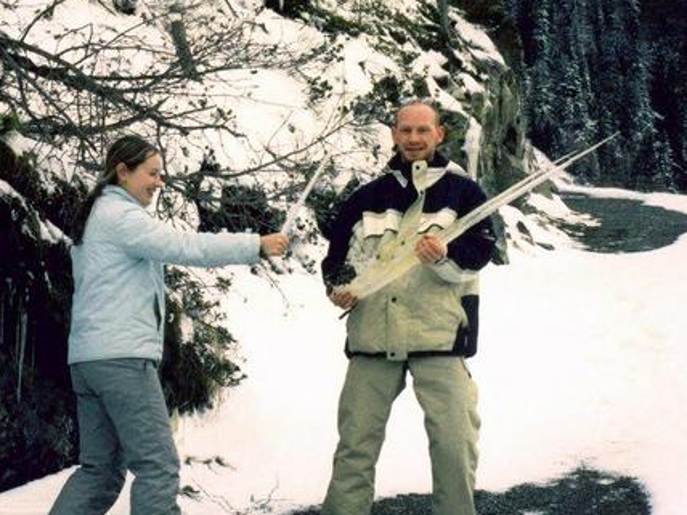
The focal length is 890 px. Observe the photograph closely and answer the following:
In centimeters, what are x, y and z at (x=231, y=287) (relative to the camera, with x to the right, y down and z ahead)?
(-107, 29, 866)

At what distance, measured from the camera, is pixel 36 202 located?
5408mm

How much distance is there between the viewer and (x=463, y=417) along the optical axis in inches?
151

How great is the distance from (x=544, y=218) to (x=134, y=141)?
15.6 metres

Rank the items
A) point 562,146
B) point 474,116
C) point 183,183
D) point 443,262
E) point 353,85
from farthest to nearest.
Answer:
point 562,146 > point 474,116 > point 353,85 > point 183,183 > point 443,262

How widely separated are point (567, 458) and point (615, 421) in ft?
4.08

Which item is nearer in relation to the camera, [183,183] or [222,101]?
[183,183]

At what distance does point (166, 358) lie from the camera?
6073 millimetres

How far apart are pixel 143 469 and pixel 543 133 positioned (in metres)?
51.8

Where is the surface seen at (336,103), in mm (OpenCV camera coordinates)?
(-91, -1999, 11613)

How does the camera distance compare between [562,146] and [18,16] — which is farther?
[562,146]

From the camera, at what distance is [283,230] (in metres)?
3.74

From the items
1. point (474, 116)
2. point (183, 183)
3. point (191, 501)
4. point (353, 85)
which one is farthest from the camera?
point (474, 116)

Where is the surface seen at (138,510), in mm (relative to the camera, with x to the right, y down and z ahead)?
(-782, 972, 3454)

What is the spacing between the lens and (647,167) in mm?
58664

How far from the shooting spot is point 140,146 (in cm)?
370

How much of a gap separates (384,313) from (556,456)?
3070 mm

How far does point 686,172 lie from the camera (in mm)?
61588

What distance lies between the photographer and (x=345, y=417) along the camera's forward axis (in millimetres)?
3957

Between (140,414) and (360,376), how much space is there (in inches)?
39.1

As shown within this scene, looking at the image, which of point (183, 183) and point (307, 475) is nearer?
point (307, 475)

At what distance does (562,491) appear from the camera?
18.0 feet

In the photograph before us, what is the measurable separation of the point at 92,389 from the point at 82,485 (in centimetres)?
37
